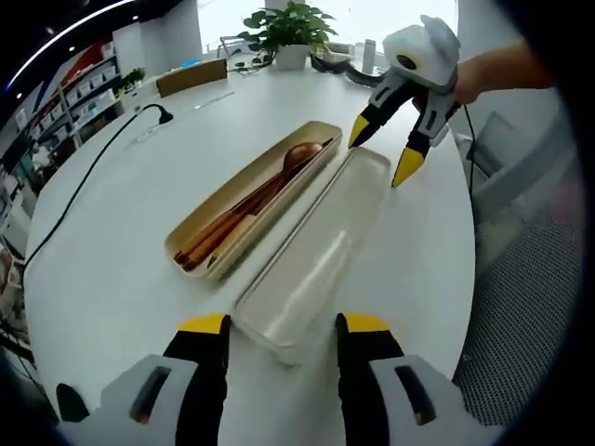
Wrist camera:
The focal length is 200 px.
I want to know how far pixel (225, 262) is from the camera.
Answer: 134 millimeters.
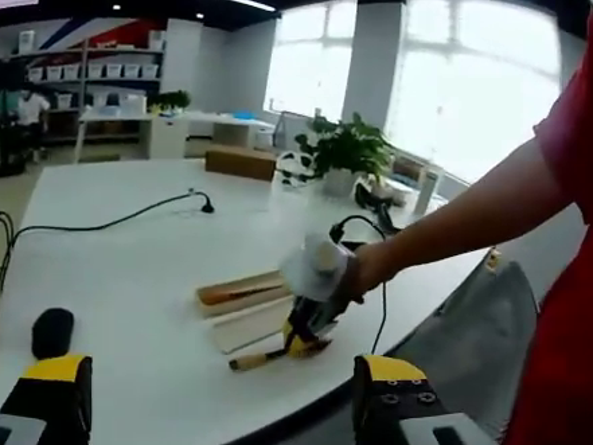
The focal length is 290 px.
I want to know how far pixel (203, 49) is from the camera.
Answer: 4977 millimeters.
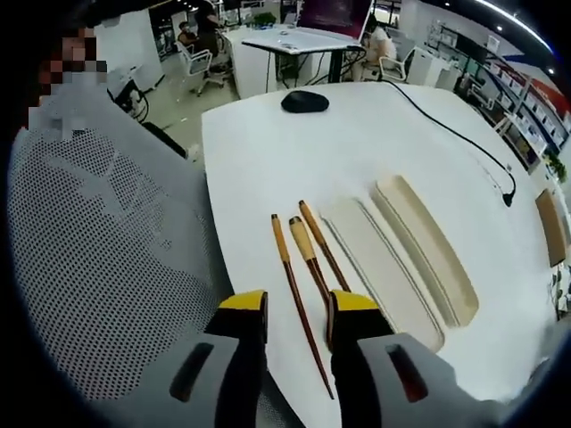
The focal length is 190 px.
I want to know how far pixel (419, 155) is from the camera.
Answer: 295 millimeters.
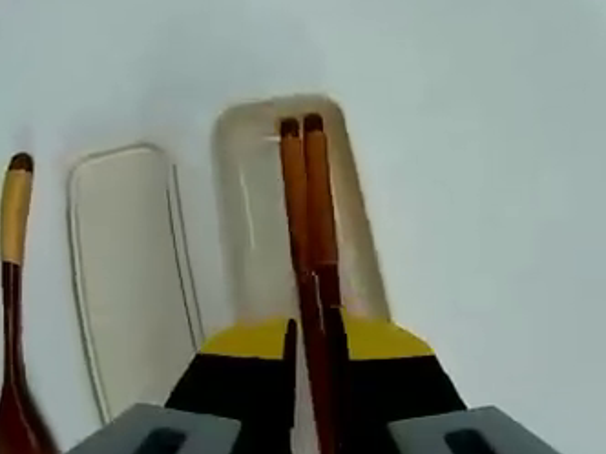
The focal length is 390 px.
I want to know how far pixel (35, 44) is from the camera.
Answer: 175 millimeters.
